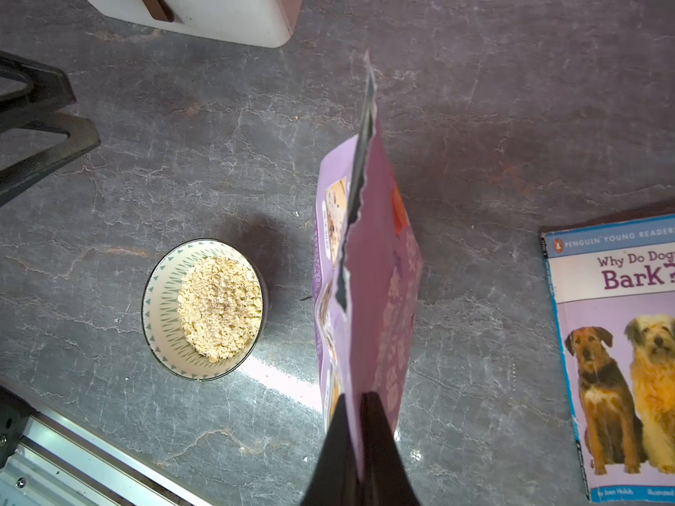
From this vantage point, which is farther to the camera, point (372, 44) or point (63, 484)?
point (63, 484)

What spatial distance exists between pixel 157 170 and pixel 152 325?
0.577ft

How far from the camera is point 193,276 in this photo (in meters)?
0.29

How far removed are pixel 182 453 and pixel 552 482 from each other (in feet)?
1.22

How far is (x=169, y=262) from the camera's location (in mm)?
274

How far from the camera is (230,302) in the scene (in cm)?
27.4

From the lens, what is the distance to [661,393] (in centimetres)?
23.4

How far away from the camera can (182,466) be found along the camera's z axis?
1.043ft

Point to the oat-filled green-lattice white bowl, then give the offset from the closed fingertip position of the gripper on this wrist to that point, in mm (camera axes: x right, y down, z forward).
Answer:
[159,307], offset (-174, -1, 185)

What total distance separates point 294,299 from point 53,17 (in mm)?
474

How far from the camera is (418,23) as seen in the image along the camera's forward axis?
30.6cm

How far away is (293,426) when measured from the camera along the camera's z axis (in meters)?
0.30

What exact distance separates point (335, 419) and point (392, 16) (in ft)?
1.24

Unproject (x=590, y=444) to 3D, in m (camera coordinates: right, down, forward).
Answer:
(0.230, 0.162, 0.246)

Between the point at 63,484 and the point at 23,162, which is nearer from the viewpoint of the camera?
the point at 23,162

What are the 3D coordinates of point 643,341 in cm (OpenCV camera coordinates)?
(27.6, 7.5, 23.9)

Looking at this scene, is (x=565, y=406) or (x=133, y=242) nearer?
(x=565, y=406)

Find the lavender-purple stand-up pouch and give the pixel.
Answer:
(380,271)

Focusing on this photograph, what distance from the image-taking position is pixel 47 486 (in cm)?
34.2
